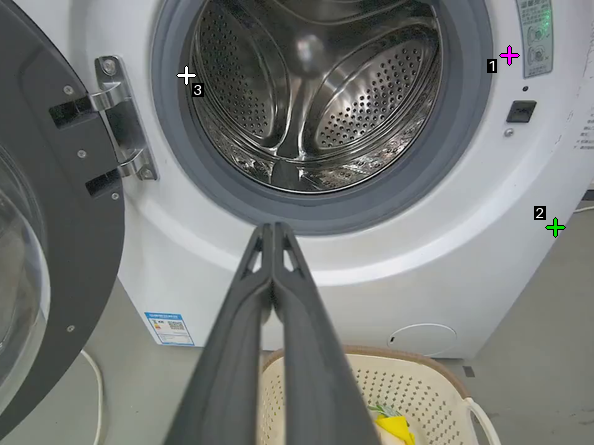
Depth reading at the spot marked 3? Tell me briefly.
Estimated at 31.3 cm.
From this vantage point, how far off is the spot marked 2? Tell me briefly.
It's 37.0 cm away.
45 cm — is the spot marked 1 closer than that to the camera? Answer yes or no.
yes
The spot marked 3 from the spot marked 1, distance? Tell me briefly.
Best guess: 31.7 cm.
